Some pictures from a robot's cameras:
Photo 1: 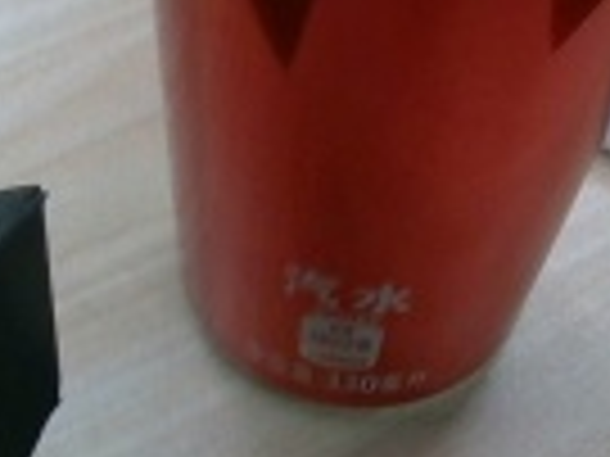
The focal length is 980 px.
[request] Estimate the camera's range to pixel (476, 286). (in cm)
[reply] approx. 12.4 centimeters
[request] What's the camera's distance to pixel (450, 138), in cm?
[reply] approx. 9.7 centimeters
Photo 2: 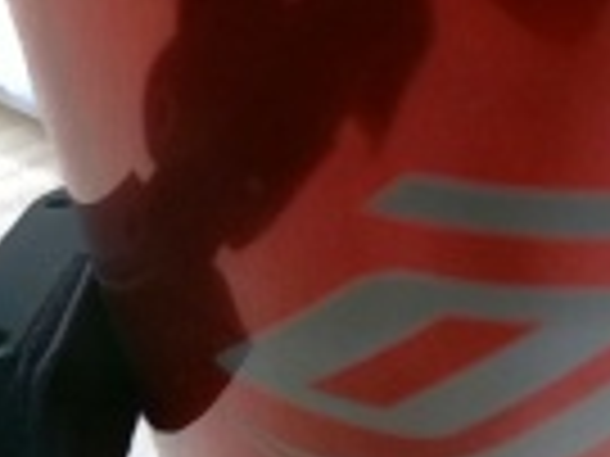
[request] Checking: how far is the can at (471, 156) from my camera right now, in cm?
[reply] approx. 4.5 centimeters
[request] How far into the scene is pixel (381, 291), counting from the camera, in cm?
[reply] approx. 5.4 centimeters
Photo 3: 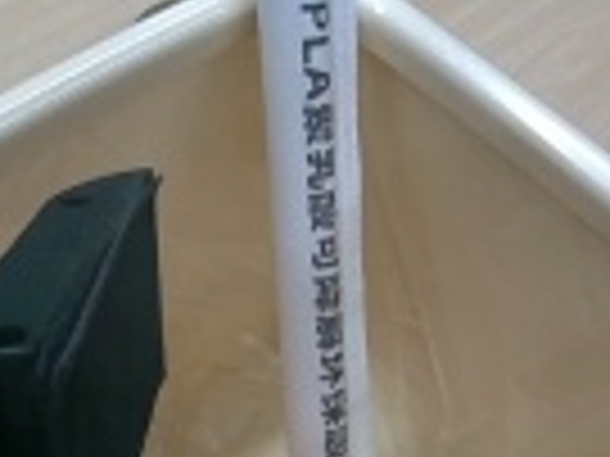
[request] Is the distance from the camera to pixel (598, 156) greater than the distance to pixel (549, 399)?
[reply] no
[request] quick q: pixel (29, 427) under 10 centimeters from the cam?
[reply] yes
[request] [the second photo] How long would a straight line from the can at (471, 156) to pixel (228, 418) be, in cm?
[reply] approx. 3.4 centimeters
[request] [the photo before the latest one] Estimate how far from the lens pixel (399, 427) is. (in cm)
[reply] approx. 6.4 centimeters
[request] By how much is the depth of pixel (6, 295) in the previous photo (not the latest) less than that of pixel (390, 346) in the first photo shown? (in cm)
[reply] 5.1 centimeters
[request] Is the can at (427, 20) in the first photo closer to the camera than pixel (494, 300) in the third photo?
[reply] yes
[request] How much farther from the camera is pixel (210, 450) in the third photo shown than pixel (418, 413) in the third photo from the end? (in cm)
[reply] 12.7 centimeters
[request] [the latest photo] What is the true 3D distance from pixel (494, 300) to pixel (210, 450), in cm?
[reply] approx. 11.2 centimeters
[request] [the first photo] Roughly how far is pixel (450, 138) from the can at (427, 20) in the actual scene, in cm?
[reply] approx. 1.6 centimeters
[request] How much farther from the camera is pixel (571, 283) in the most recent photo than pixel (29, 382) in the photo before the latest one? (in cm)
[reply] 10.7 centimeters
